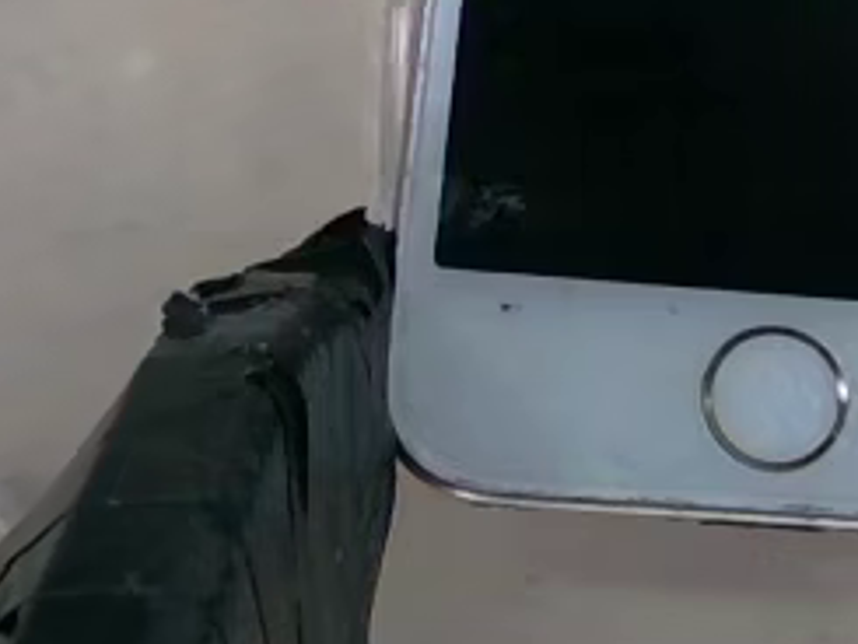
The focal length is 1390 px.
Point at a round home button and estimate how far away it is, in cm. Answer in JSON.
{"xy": [772, 393], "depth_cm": 9.7}
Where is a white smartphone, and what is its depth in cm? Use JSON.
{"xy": [765, 225], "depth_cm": 10.0}
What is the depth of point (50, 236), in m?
0.121
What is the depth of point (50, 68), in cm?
12.4
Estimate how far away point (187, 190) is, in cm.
12.3
